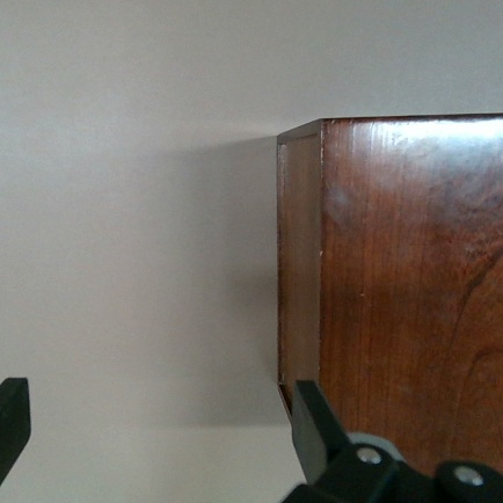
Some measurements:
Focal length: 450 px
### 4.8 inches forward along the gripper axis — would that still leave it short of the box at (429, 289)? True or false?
True

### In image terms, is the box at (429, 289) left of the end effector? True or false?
False

